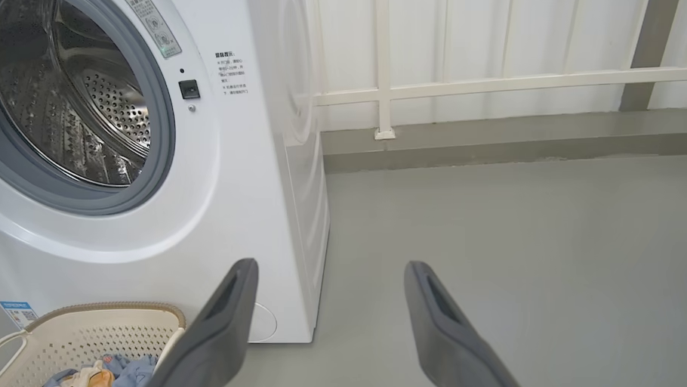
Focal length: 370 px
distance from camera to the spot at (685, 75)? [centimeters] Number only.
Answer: 120
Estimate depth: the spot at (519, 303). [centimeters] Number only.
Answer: 69
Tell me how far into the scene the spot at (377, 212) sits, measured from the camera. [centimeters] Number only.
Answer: 102
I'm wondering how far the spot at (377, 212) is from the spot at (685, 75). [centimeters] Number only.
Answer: 109
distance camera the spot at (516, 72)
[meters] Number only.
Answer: 1.26
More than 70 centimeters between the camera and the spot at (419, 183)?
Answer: Yes
